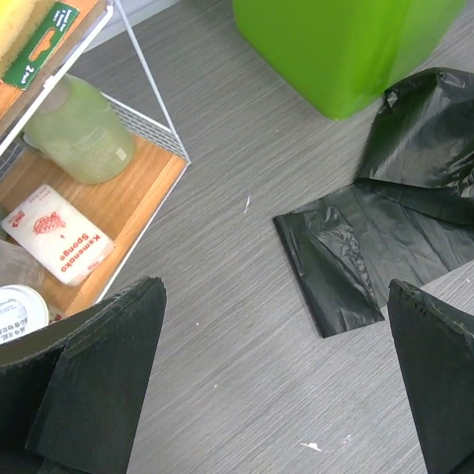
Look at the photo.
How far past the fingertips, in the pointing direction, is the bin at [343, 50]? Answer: 33.2 cm
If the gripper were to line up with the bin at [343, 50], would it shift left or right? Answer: Right
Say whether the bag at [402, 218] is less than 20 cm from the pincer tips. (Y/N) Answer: N
